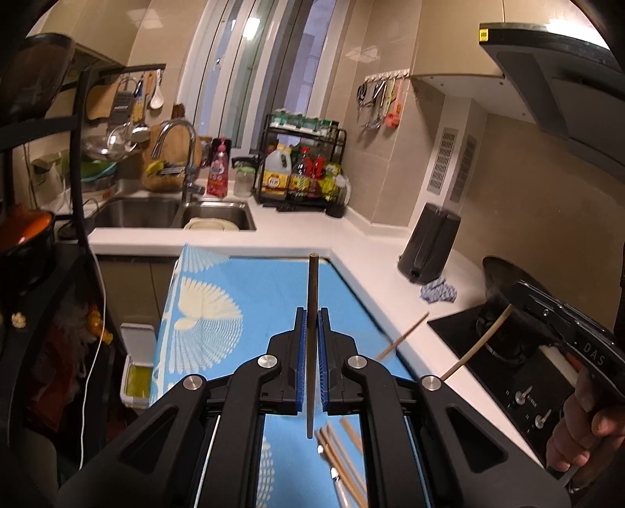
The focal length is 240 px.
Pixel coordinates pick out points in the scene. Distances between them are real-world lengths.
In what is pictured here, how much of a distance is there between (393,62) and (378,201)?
650 millimetres

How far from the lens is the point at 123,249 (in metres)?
0.548

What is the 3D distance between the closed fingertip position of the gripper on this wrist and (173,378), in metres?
0.341

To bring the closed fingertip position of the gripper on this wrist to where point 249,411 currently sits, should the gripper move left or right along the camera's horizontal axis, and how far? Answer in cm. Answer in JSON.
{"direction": "left", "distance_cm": 1.8}

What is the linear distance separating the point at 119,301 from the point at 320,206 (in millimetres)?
982

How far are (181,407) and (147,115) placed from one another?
1.253 m

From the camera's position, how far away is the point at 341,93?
107.7 cm

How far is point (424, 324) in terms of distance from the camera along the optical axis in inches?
21.00

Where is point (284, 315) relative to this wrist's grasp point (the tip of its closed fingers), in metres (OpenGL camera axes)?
(-0.066, -0.106, -0.411)

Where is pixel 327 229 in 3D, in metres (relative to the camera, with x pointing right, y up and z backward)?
(0.057, 0.100, -0.960)

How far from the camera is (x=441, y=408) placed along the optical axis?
2.01 inches

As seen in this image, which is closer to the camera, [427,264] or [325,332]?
[325,332]

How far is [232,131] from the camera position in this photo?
1103 millimetres

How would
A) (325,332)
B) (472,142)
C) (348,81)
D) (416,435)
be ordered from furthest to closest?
(348,81) → (472,142) → (325,332) → (416,435)

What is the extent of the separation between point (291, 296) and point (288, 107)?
1038mm

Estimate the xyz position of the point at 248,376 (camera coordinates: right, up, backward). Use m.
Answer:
(-0.021, -0.040, -0.069)

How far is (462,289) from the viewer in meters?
0.745

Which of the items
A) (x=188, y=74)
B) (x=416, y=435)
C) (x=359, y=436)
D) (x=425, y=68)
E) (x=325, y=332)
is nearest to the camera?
(x=416, y=435)

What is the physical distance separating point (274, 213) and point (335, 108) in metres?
0.684

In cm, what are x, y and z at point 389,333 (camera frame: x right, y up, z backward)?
(18.1, -18.7, -52.8)

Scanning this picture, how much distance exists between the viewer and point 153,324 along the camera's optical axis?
715 millimetres

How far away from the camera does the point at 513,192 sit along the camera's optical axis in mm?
672

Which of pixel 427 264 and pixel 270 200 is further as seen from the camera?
pixel 270 200

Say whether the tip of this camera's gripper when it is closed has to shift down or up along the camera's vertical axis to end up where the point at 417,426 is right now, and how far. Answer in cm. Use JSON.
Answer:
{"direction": "down", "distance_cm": 1.9}

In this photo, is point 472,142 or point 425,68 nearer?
point 425,68

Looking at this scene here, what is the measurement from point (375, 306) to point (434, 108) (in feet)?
2.795

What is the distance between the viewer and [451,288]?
66.1 centimetres
